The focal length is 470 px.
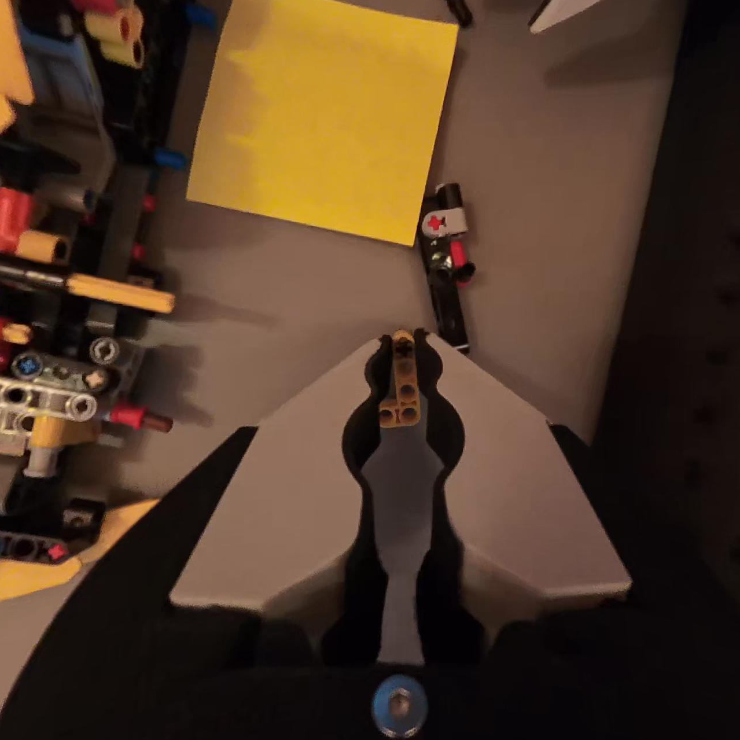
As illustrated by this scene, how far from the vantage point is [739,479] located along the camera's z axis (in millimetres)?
149

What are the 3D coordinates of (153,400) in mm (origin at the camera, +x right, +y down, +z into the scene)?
(-69, 10, 159)

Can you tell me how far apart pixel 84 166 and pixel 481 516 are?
146 mm

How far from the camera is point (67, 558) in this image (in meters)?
0.133

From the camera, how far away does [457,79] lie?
0.170 m

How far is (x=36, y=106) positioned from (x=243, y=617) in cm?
15.0

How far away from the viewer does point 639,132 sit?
17.4 centimetres

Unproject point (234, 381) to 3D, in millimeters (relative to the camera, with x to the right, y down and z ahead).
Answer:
(-44, 4, 161)

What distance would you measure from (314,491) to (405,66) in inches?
6.09

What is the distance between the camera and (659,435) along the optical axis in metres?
0.150

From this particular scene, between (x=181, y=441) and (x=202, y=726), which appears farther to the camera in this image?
(x=181, y=441)

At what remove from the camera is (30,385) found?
131 mm

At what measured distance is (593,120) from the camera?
17.3 cm

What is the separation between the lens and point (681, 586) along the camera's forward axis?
0.061 m

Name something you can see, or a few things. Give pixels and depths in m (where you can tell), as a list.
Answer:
- small yellow beam [401,390]
- yellow paper square [324,107]: 0.164 m
- small black-and-grey sub-assembly [444,246]: 0.155 m

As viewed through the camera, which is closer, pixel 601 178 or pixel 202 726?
pixel 202 726

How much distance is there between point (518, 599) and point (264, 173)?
0.150 meters
